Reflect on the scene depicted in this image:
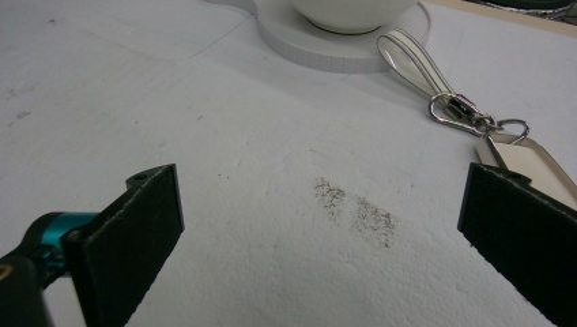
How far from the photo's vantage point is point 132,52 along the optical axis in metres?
0.26

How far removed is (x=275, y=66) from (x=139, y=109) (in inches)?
4.46

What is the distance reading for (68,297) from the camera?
13.3 cm

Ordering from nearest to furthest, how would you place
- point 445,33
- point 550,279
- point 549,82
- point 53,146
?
point 550,279 < point 53,146 < point 549,82 < point 445,33

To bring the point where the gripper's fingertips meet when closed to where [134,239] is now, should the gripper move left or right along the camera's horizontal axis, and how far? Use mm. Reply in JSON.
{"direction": "left", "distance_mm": 46}

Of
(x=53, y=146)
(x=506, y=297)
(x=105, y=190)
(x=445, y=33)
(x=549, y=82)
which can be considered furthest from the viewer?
(x=445, y=33)

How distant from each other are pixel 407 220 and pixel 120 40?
0.950 feet

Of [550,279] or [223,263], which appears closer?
[550,279]

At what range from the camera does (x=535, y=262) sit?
67 millimetres

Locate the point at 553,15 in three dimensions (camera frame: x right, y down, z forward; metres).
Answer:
(0.693, -0.385, 0.772)

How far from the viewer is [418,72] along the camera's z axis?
229 millimetres

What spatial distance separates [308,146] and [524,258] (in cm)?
13.8

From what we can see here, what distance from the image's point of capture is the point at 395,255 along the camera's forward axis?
15.1 cm

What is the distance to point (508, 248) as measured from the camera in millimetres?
74

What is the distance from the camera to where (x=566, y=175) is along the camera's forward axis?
169 mm

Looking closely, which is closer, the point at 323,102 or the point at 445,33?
the point at 323,102

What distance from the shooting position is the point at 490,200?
0.260ft

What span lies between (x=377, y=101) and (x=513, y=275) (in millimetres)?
170

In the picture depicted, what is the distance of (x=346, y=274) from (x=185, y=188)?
102mm

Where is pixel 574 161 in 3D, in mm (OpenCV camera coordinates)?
(188, -1, 193)

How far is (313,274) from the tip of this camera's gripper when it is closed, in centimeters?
5.8

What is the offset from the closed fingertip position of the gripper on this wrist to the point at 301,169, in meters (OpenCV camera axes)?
(-0.001, -0.002, 0.072)

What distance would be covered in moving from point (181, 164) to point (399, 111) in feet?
0.52

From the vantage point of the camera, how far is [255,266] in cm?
14.7

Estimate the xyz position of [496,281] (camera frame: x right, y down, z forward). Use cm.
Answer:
(10.2, 5.8, 14.3)

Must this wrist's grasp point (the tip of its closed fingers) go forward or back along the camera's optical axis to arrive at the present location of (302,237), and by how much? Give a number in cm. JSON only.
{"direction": "forward", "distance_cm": 4.4}

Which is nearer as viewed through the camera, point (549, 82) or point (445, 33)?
point (549, 82)
